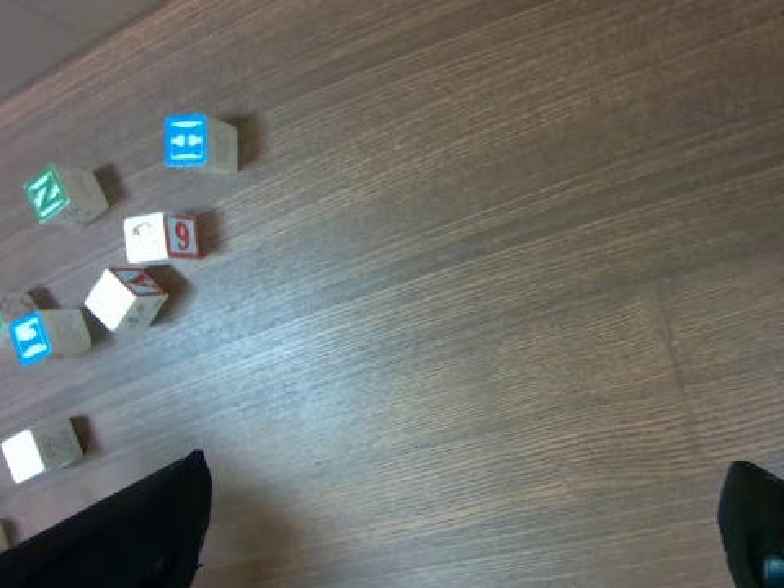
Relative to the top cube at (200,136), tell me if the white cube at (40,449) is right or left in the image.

left

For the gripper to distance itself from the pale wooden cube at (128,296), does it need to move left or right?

right

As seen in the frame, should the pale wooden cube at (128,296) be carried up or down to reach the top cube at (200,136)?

up

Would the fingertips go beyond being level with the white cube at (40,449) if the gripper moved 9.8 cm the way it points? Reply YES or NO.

NO

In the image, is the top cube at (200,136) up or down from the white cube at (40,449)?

up

